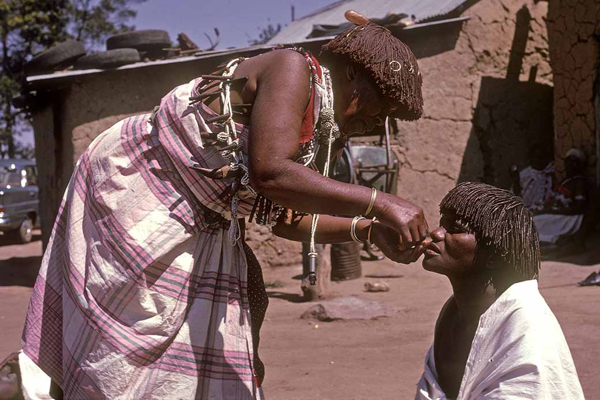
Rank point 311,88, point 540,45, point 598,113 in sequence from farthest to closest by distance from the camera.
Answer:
point 540,45, point 598,113, point 311,88

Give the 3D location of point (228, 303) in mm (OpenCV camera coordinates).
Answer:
(-229, 332, 2027)

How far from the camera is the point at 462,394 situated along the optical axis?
81.6 inches

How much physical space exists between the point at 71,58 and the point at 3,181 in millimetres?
7830

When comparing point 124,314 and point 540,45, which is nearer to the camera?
point 124,314

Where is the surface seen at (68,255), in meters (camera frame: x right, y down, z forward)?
(-0.75, 0.18, 2.04)

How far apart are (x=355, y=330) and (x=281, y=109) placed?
397 centimetres

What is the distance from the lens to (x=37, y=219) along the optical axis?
17.3m

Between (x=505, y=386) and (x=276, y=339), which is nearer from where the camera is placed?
(x=505, y=386)

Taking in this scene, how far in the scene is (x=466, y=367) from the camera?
209cm

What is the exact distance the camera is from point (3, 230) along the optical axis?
1444 centimetres

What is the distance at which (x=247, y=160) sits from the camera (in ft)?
5.98

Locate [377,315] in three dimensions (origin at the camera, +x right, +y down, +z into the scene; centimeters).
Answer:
(72, 107, 584)

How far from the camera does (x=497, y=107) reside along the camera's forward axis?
934 cm

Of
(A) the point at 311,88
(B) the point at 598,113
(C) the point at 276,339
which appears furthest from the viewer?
(B) the point at 598,113

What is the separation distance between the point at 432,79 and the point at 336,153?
285 inches

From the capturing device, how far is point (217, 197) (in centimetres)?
193

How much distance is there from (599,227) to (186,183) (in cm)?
778

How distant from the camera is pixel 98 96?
313 inches

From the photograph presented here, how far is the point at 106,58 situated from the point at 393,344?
16.6 feet

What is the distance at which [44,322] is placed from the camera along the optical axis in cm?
212

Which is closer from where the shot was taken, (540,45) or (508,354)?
(508,354)

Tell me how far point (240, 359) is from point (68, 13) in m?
22.4
